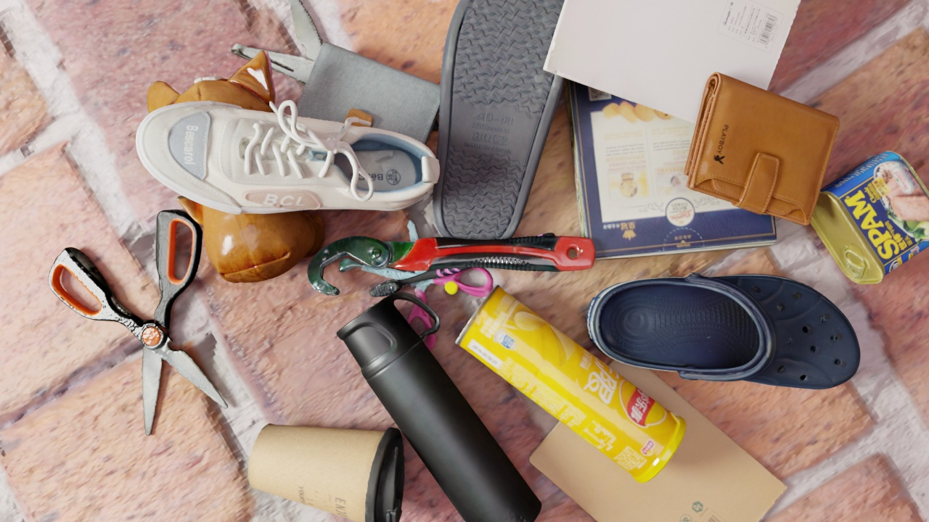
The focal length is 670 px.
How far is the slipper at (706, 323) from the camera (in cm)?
61.1
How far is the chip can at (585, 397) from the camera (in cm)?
61.7
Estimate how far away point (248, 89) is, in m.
0.56
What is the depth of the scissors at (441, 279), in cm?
66.0
